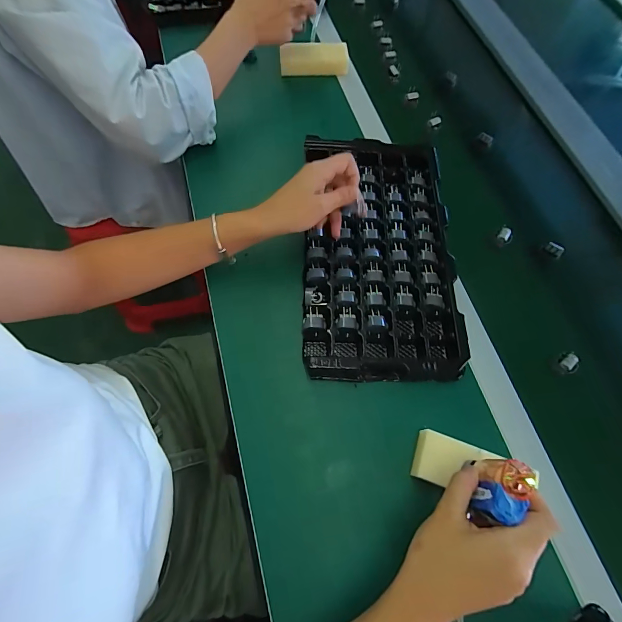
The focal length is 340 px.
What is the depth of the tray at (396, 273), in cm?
47.1
